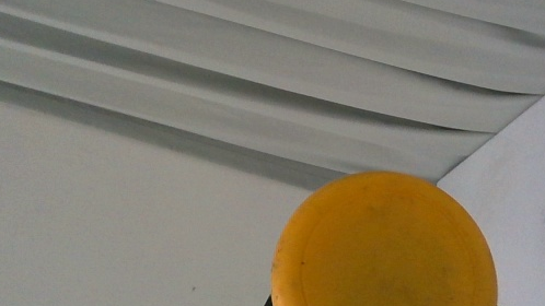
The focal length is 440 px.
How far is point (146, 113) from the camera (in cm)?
83.9
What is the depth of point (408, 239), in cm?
7.0
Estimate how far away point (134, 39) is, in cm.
60.0
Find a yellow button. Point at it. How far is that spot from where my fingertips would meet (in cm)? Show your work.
Where the fingertips would meet: at (350, 264), depth ≈ 10.0 cm
Yellow button: at (384, 284), depth ≈ 6.8 cm
Ahead = object depth - fingertip depth = 6.8 - 10.0 = -3.2 cm
Right of the fingertips ≈ 0.3 cm
Down from the fingertips ≈ -0.4 cm
Distance = sqrt(ahead^2 + right^2 + down^2) = sqrt((-3.2)^2 + 0.3^2 + (-0.4)^2) = 3.2 cm
